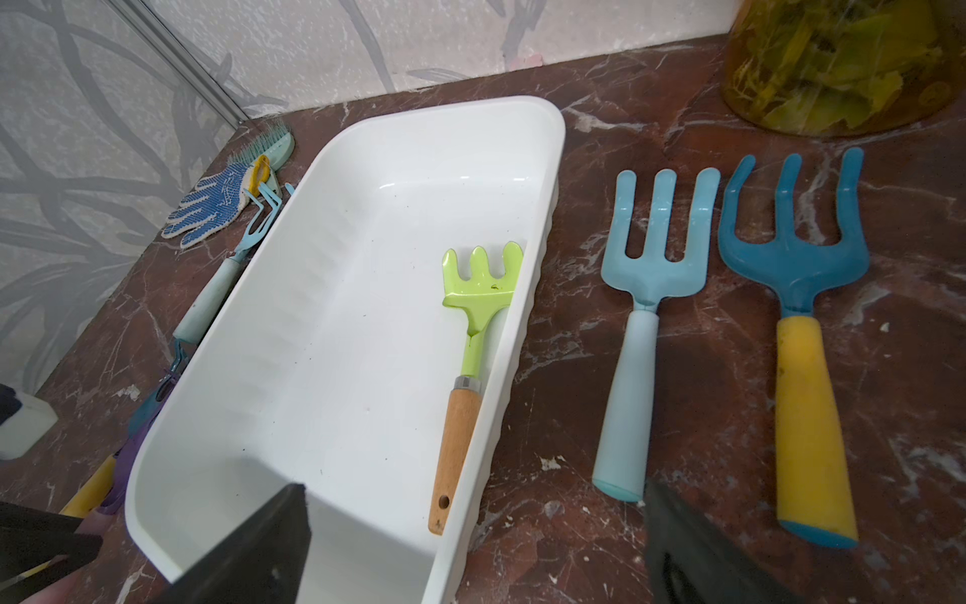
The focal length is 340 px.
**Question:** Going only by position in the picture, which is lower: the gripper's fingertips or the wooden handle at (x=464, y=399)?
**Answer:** the gripper's fingertips

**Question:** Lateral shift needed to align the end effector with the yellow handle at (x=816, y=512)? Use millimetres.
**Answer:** 150 millimetres right

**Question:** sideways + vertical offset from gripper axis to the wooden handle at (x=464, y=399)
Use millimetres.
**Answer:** 7 millimetres left / 65 millimetres down

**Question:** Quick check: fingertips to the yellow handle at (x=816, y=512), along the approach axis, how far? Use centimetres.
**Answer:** 3 centimetres

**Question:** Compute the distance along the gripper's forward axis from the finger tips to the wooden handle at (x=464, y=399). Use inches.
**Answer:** 4 inches

